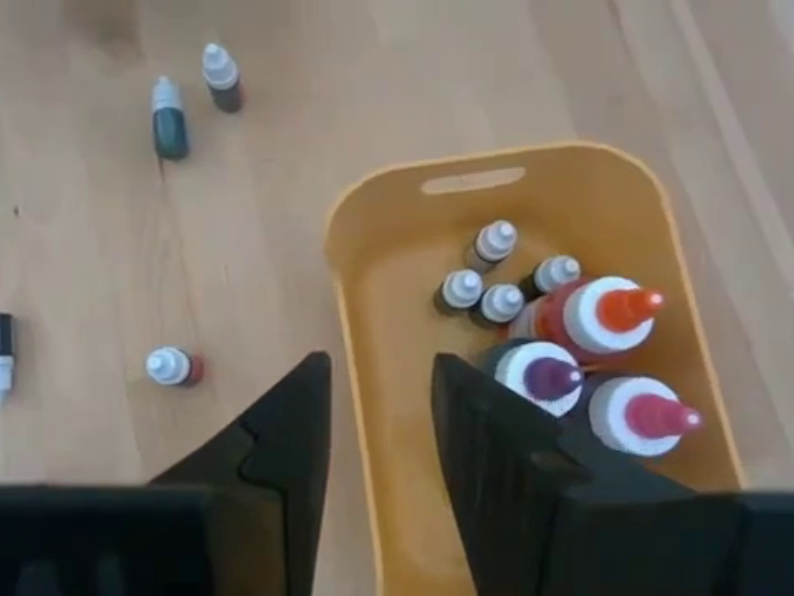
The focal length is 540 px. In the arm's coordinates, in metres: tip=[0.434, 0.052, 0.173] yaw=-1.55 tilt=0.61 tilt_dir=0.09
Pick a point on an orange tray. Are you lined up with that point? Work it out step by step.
Orange tray: pixel (579, 196)
Where the gripper would land, going straight down: (375, 419)
Error right in the picture ≈ 0.097 m
Error up in the picture ≈ 0.101 m
Picture right, in the arm's axes = (cos(yaw), sin(yaw)) = (cos(-1.55), sin(-1.55)) = (0.021, -1.000)
Picture up, in the arm's axes = (-sin(yaw), cos(yaw)) = (1.000, 0.021)
Move = error right * picture right + error up * picture up = 0.097 * (0.021, -1.000) + 0.101 * (1.000, 0.021) = (0.103, -0.095) m
New position = tip + move = (0.434, 0.052) + (0.103, -0.095) = (0.537, -0.043) m
Distance to move = sqrt(0.103^2 + (-0.095)^2) = 0.140 m
Lined up (within 0.02 m)? 0.140 >= 0.02, so no
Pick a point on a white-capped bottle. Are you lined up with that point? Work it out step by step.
White-capped bottle: pixel (459, 292)
Where the gripper would land, going straight down: (375, 419)
Error right in the picture ≈ 0.040 m
Error up in the picture ≈ 0.058 m
Picture right, in the arm's axes = (cos(yaw), sin(yaw)) = (cos(-1.55), sin(-1.55)) = (0.021, -1.000)
Picture up, in the arm's axes = (-sin(yaw), cos(yaw)) = (1.000, 0.021)
Move = error right * picture right + error up * picture up = 0.040 * (0.021, -1.000) + 0.058 * (1.000, 0.021) = (0.059, -0.039) m
New position = tip + move = (0.434, 0.052) + (0.059, -0.039) = (0.493, 0.013) m
Distance to move = sqrt(0.059^2 + (-0.039)^2) = 0.071 m
Lined up (within 0.02 m)? 0.071 >= 0.02, so no
